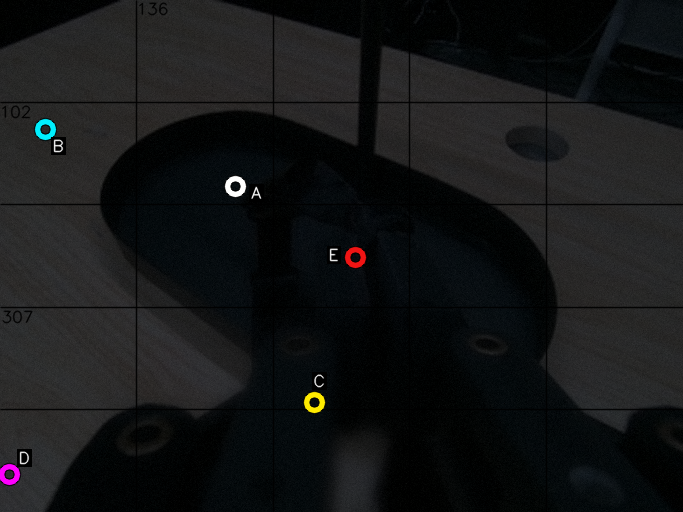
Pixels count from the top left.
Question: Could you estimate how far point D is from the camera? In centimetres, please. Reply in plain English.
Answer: Judging by eye, point D is 20.7 centimetres from the camera.

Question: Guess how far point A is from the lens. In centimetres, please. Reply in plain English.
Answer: In this image, the depth of point A is roughly 33.9 centimetres.

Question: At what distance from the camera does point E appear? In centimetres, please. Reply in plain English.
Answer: The distance between the lens and point E is 10.0 centimetres.

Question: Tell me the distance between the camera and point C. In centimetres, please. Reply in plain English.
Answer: Point C sits 6.0 centimetres from the camera.

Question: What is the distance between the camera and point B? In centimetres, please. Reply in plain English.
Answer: Along the camera's viewing axis, point B is 39.6 centimetres out.

